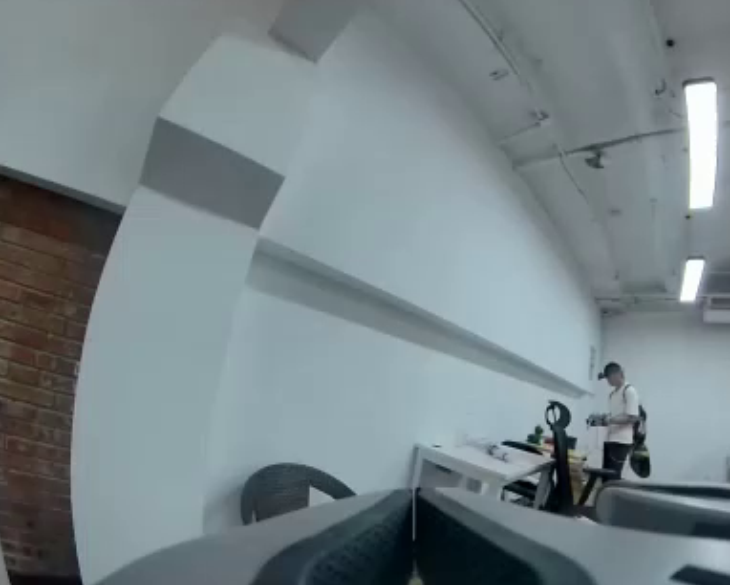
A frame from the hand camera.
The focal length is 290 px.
Operator: Between the chair @ (283, 492) and the spot at pixel (579, 211), what's the distance in meters? Leave out the unit.
Robot: 3.57
Operator: What is the distance between the camera and the chair @ (283, 492) in meters? Leave out the unit.
Robot: 0.98
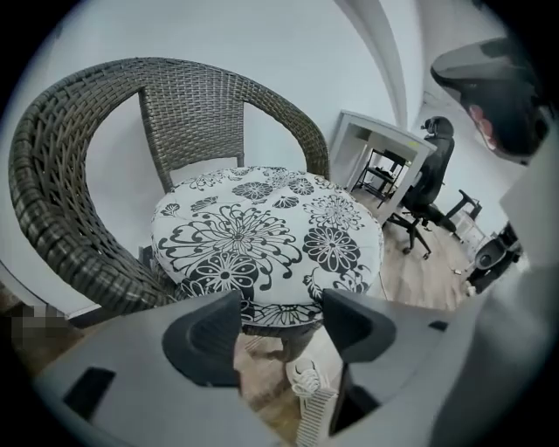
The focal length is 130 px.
Operator: Between the spot at pixel (263, 106) and the spot at pixel (372, 202), what's the distance in meters? Leave out the unit.
Robot: 1.93
Operator: What is the distance between the camera and the spot at pixel (369, 187) in meters? Leave out the unit.
Robot: 1.96
